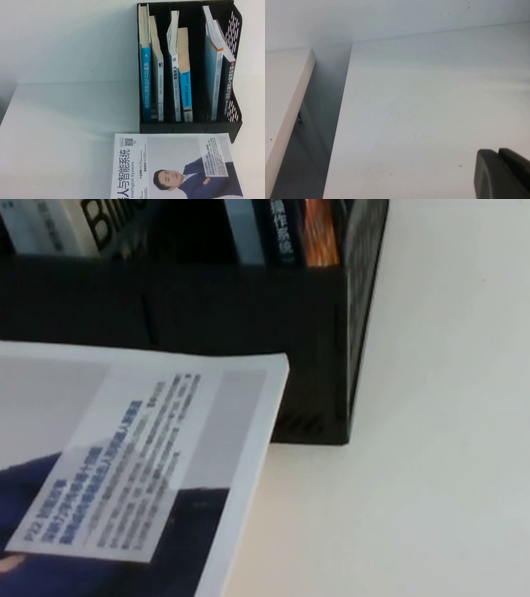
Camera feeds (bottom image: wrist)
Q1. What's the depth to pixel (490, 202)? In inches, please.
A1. about 22.6 inches

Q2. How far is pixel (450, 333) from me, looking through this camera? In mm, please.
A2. about 448 millimeters

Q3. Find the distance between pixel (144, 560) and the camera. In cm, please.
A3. about 26.7 centimeters

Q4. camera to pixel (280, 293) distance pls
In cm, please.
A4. about 33.0 centimeters

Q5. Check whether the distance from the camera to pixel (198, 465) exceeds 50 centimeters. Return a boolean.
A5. false

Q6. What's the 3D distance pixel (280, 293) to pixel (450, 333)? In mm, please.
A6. about 153 millimeters

